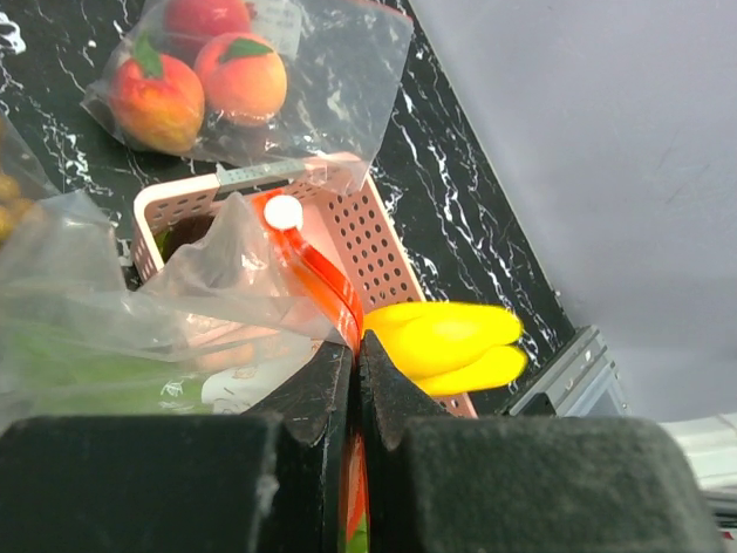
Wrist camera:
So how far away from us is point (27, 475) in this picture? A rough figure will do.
30mm
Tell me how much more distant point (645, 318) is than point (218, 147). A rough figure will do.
261mm
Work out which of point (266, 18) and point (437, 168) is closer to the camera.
point (266, 18)
